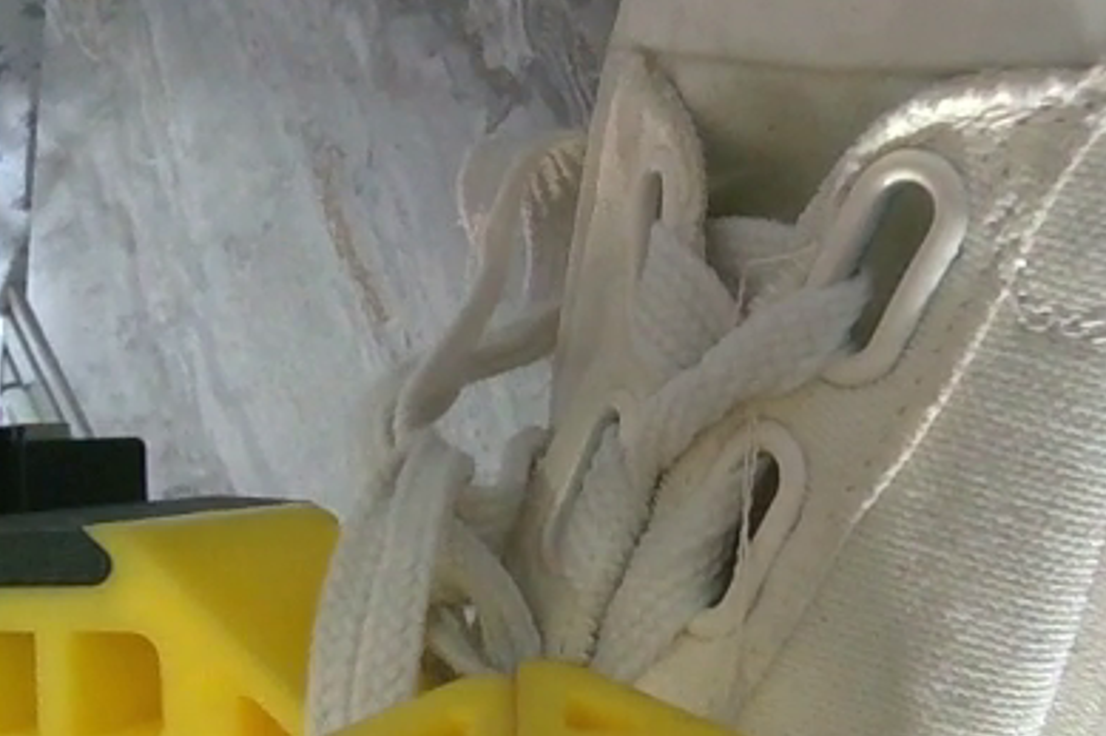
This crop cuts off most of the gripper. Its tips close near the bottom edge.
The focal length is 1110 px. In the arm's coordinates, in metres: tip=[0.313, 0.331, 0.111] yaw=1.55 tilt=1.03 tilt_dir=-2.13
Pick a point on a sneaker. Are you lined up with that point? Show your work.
Sneaker: pixel (973, 331)
Where the gripper would land if it went straight down: (776, 652)
Error right in the picture ≈ 0.018 m
Error up in the picture ≈ 0.032 m
Picture right, in the arm's axes = (cos(yaw), sin(yaw)) = (cos(1.55), sin(1.55)) = (0.021, 1.000)
Picture up, in the arm's axes = (-sin(yaw), cos(yaw)) = (-1.000, 0.021)
Move = error right * picture right + error up * picture up = 0.018 * (0.021, 1.000) + 0.032 * (-1.000, 0.021) = (-0.032, 0.019) m
Goal = tip + move = (0.313, 0.331) + (-0.032, 0.019) = (0.281, 0.350) m
Length of the move = sqrt((-0.032)^2 + 0.019^2) = 0.037 m
Lined up (within 0.02 m)? 0.037 >= 0.02, so no
